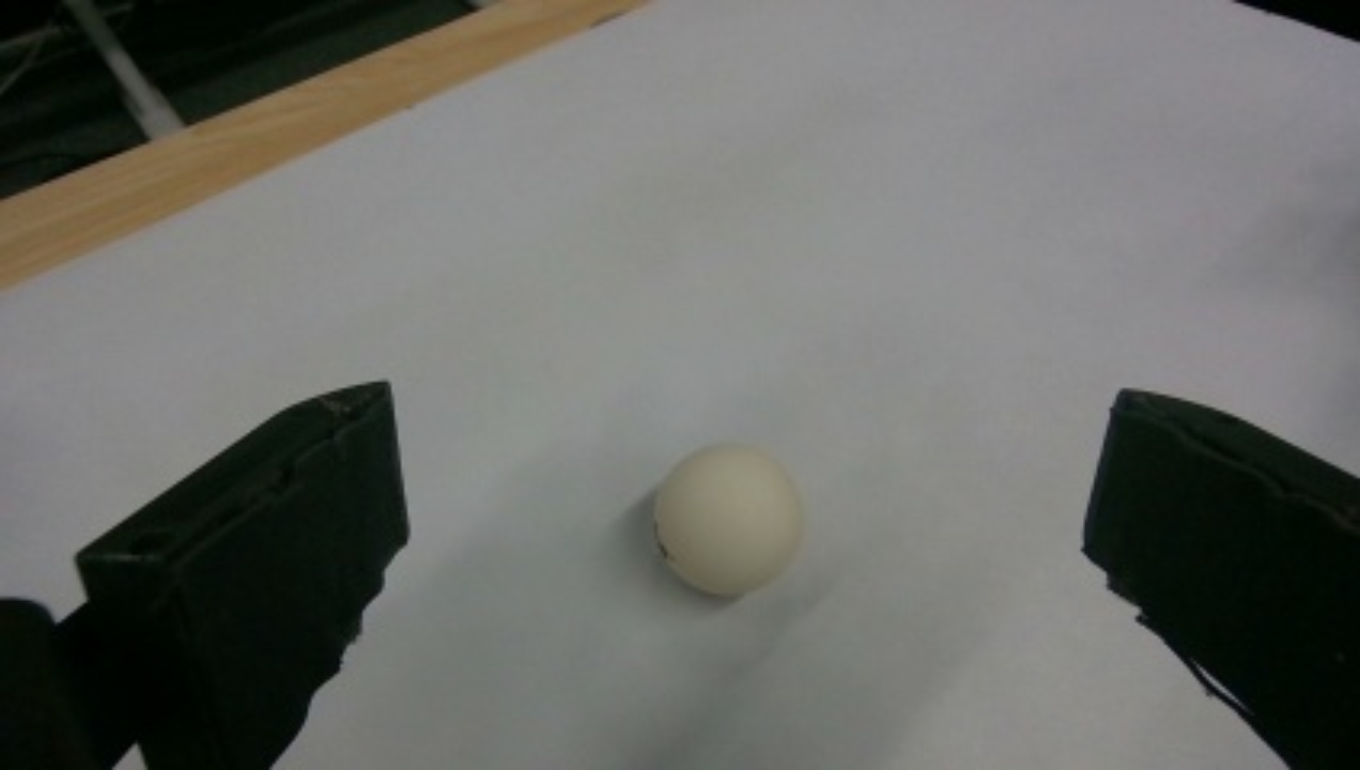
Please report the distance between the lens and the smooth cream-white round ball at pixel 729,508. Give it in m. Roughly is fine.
roughly 0.17m
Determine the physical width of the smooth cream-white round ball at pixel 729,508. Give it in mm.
roughly 37mm
